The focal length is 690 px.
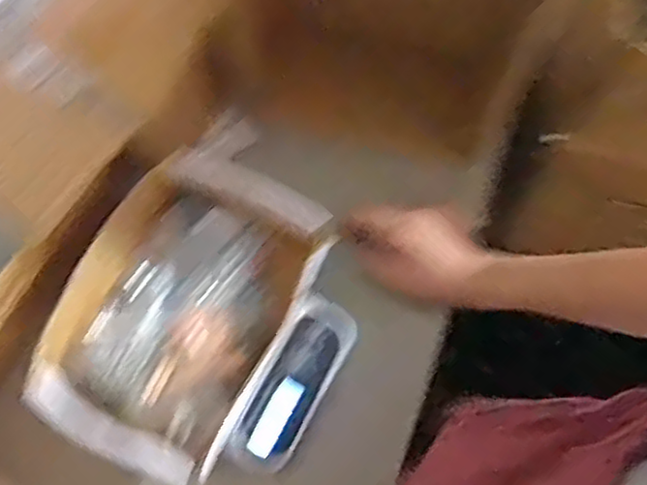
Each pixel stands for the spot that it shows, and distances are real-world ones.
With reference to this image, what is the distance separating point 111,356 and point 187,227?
146 mm

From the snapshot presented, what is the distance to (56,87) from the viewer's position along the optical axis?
633 mm

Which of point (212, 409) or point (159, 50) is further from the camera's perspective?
point (159, 50)

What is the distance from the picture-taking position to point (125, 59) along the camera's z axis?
63.7 centimetres

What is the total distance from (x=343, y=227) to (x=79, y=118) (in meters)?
0.275

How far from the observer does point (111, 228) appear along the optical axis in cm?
57.7

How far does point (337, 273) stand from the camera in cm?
69.7

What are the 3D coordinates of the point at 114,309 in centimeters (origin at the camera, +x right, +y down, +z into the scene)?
(-17.4, 5.6, 55.8)

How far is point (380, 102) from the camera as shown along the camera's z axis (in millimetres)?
769

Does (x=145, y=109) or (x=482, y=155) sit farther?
(x=482, y=155)

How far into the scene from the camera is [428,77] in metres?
0.728

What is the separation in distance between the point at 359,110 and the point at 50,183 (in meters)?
0.351

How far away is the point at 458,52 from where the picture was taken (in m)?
0.690

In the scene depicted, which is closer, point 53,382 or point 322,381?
point 53,382

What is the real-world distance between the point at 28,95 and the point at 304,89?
30.7cm

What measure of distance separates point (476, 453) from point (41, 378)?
33.2 cm

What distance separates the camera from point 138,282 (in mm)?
562

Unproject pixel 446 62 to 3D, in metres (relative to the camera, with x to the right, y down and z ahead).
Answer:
(0.123, -0.183, 0.705)

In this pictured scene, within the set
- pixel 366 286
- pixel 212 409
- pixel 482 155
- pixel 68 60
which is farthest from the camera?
pixel 482 155

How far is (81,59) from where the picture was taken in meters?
0.632

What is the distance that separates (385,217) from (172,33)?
0.867 feet

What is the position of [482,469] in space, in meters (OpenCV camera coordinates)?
(0.078, 0.113, 0.359)

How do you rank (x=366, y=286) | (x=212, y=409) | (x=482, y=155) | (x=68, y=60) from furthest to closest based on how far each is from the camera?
(x=482, y=155), (x=366, y=286), (x=68, y=60), (x=212, y=409)
